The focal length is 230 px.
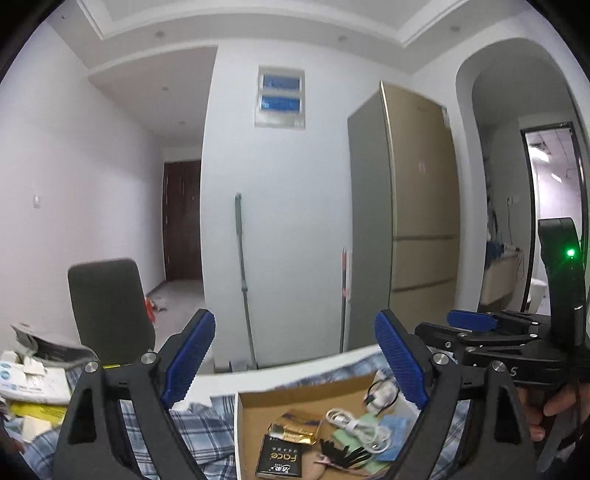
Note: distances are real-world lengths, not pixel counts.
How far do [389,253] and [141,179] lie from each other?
10.586 feet

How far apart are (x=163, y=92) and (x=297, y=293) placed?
2395 mm

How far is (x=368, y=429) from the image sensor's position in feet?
0.75

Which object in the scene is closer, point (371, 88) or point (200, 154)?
point (371, 88)

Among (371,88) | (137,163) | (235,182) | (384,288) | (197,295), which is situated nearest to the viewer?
(384,288)

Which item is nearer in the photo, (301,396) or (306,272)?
(301,396)

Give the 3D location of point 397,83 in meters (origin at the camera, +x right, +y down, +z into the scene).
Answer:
(0.886, -1.431, 1.416)

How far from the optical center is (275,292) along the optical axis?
1.38 meters

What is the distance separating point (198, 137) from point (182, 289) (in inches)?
98.52

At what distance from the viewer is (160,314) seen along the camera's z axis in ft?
7.58

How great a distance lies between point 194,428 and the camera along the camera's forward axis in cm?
21.4

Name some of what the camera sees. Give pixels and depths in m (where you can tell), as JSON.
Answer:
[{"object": "coiled white cable", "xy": [358, 425]}, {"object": "mop handle", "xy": [242, 266], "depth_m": 1.300}, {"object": "soft blue packet", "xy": [396, 428], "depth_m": 0.202}, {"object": "blue plaid cloth", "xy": [207, 425], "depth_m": 0.227}, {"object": "shallow cardboard box", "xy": [295, 395], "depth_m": 0.307}, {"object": "black packet", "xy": [280, 460]}]

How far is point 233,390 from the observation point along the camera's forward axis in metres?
0.35

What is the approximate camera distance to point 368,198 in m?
1.21

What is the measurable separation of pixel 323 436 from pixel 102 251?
247.1cm

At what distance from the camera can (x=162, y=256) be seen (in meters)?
3.55

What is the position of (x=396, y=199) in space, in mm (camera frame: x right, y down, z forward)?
(471, -231, 957)

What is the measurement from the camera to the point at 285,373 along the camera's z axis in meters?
0.41
